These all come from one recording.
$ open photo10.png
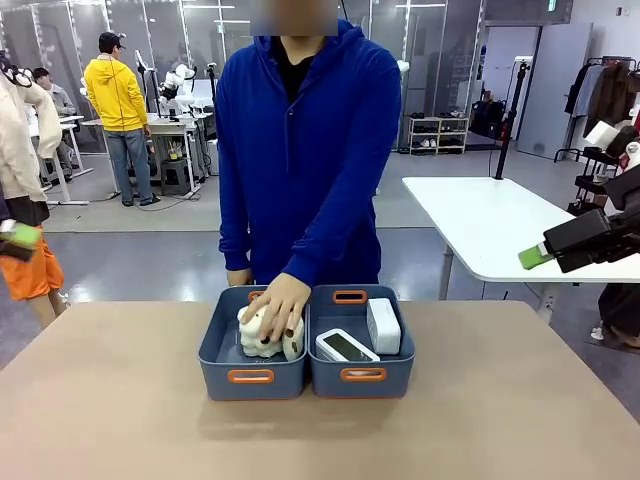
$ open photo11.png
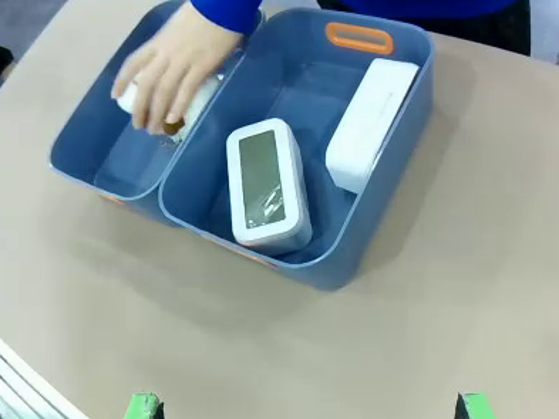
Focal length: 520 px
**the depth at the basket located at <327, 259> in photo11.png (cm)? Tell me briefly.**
The camera is 41.7 centimetres from the basket located at <327, 259> in photo11.png.

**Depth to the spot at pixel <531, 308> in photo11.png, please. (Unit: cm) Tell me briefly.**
It's 42.6 centimetres away.

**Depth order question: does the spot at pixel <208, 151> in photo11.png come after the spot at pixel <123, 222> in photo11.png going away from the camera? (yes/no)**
no

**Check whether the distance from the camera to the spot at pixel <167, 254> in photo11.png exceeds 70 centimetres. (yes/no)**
no

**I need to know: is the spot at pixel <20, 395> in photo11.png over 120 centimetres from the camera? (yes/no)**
no

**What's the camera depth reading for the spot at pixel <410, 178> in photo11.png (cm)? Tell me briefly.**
I'd estimate 52.5 centimetres.

